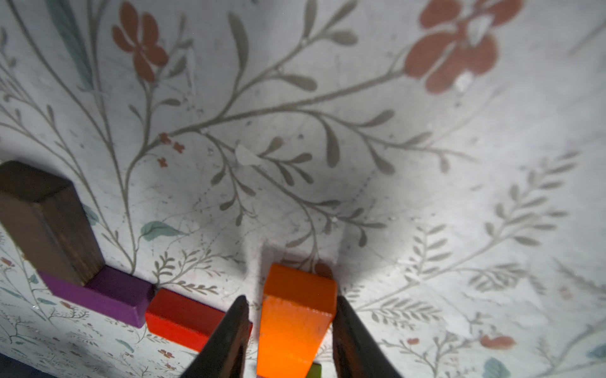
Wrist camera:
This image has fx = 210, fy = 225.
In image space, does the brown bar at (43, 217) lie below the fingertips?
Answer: No.
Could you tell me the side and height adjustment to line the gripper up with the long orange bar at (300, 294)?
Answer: Go 0.2 cm to the right and 1.3 cm up.
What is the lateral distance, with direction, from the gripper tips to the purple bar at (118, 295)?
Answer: My estimate is 10.0 cm to the left.
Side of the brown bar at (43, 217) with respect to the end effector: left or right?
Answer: Left, I think.
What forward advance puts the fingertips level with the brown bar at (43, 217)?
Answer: Something like 0.9 cm.
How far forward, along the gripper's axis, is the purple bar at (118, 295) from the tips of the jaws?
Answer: The purple bar at (118, 295) is 1.8 cm ahead.
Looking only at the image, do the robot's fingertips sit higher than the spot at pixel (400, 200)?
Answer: No.
